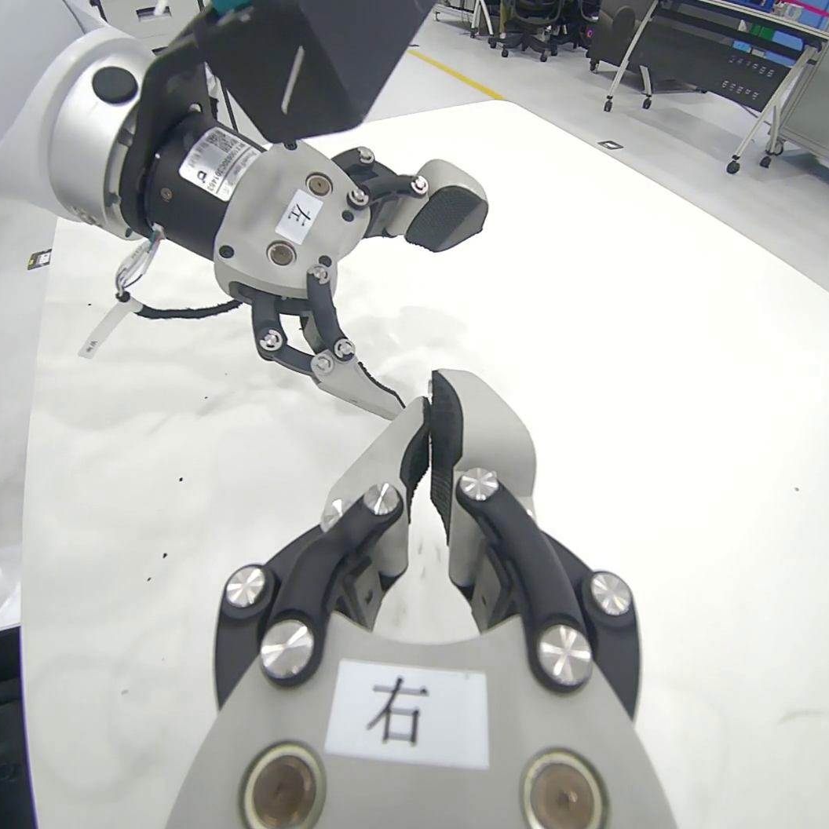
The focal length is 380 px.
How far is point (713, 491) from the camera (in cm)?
19.7
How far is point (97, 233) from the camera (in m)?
0.361
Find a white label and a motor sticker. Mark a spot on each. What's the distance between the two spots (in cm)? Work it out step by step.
White label: pixel (297, 217), depth: about 16.2 cm
Motor sticker: pixel (214, 166), depth: about 14.6 cm
Offset across the image: about 3.3 cm
Depth offset = 16.2 - 14.6 = 1.6 cm
Straight-line distance = sqrt(offset across the image^2 + depth offset^2) = sqrt(3.3^2 + 1.6^2) = 3.7 cm
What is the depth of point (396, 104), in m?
2.696
